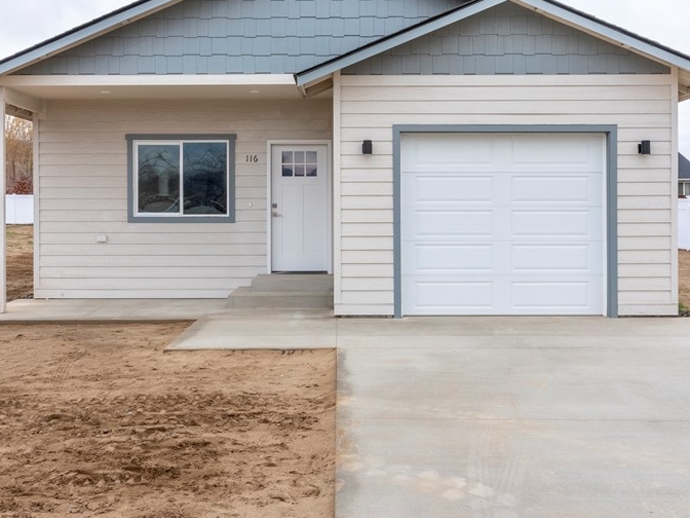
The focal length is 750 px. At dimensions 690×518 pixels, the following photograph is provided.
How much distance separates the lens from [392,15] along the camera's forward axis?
10380 mm

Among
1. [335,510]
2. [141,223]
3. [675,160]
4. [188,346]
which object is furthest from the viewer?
[141,223]

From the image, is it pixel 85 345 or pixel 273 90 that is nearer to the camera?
pixel 85 345

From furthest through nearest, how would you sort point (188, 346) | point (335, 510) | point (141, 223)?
point (141, 223)
point (188, 346)
point (335, 510)

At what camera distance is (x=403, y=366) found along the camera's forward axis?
21.8ft

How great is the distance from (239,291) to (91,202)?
2795 mm

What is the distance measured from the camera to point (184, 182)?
1127 centimetres

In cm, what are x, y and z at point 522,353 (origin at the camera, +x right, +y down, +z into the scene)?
(165, 86, 718)

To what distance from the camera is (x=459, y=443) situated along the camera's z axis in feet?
15.1

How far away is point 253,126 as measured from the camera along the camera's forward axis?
11.2 metres

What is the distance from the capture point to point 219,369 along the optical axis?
22.4ft

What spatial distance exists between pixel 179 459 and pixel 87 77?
6738mm

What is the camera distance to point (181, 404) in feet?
18.7

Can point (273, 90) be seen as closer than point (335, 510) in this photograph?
No

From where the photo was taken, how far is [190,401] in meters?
5.80

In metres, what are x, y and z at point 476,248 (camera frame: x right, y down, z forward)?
(1.62, -0.15, 9.35)

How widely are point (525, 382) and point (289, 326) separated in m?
3.39

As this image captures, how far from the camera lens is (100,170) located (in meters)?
11.2

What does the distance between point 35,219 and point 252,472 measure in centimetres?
817

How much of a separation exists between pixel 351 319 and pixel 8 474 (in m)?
5.26

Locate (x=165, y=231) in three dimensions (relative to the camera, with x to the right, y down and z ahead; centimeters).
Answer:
(-272, -43, 1132)

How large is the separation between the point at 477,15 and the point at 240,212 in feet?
14.8
